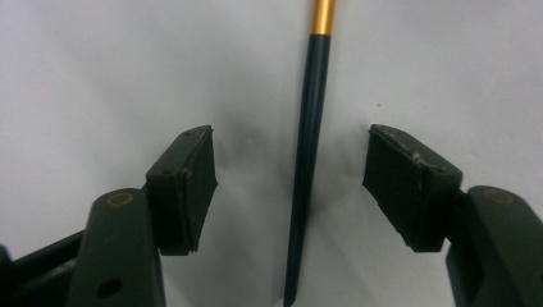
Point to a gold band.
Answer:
(323, 17)

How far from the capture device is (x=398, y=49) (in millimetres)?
94

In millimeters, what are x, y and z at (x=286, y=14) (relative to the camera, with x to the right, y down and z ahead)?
(5, -47, 93)

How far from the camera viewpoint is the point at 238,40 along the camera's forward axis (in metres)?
0.095

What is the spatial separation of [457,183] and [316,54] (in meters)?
0.057

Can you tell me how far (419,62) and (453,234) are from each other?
5.9 centimetres

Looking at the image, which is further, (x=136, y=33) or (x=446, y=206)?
(x=136, y=33)

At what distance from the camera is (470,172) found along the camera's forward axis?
0.335ft

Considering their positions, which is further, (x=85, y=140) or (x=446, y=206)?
(x=85, y=140)

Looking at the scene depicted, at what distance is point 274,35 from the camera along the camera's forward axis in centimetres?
9.5

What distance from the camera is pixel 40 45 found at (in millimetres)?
100

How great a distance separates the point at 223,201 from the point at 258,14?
0.069m

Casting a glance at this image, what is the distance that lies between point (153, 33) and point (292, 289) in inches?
4.38

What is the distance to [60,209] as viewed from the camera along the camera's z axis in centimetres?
11.3

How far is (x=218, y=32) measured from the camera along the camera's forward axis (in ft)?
0.312

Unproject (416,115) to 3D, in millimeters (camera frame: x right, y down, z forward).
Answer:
(52, -14, 99)

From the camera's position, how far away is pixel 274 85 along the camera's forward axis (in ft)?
0.322
